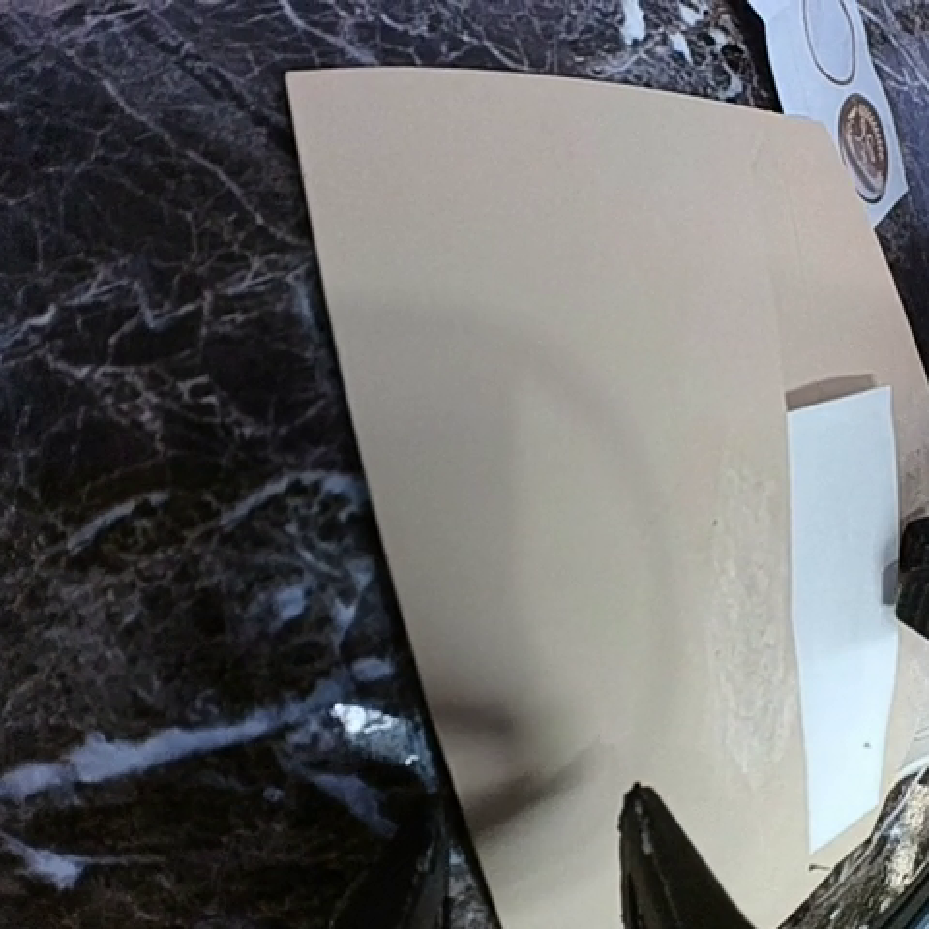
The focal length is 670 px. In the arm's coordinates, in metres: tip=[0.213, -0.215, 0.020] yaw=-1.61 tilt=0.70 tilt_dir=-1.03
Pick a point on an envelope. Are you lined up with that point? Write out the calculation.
Envelope: pixel (591, 285)
Going straight down, the gripper lands at: (504, 796)
Gap right in the image ~ 0.019 m
Gap up in the image ~ 0.083 m
Image right, in the arm's axes = (cos(yaw), sin(yaw)) = (cos(-1.61), sin(-1.61)) = (-0.039, -0.999)
Image up, in the arm's axes = (-sin(yaw), cos(yaw)) = (0.999, -0.039)
Move = gap right * image right + gap up * image up = 0.019 * (-0.039, -0.999) + 0.083 * (0.999, -0.039) = (0.082, -0.022) m
Goal = tip + move = (0.213, -0.215) + (0.082, -0.022) = (0.295, -0.237) m
Distance to move = sqrt(0.082**2 + (-0.022)**2) = 0.085 m
Lined up (within 0.02 m)? 0.085 >= 0.02, so no
